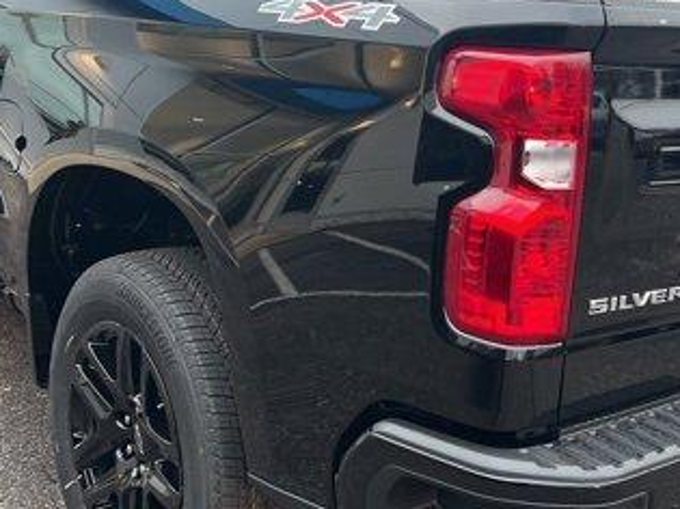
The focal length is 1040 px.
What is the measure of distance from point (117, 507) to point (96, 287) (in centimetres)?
52

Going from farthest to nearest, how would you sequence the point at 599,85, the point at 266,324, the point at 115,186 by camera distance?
the point at 115,186, the point at 266,324, the point at 599,85

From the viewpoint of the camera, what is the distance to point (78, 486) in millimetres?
2594

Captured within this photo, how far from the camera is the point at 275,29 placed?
1.90m

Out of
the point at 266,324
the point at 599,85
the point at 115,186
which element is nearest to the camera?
the point at 599,85

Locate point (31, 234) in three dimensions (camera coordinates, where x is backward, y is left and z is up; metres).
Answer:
(-2.74, 0.80, 0.06)

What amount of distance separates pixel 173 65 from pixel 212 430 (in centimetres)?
74

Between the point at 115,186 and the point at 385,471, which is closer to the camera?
the point at 385,471

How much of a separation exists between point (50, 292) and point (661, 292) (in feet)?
5.61

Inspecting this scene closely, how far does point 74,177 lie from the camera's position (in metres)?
2.60

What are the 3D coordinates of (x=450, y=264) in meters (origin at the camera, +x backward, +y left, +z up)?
(-1.66, -0.18, -0.01)

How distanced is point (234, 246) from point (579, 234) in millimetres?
674

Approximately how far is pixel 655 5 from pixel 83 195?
1593 millimetres

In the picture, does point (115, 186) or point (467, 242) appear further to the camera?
point (115, 186)

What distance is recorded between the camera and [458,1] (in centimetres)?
165

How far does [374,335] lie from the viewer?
1.78m

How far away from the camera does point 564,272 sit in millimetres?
1639

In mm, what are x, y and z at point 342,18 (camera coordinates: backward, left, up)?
(-1784, -4, 412)

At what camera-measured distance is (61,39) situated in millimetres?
2448

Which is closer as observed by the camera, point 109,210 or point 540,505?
point 540,505

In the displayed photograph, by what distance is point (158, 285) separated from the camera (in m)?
2.23

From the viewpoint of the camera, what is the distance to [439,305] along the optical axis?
5.52ft

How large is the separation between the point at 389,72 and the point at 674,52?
469 millimetres
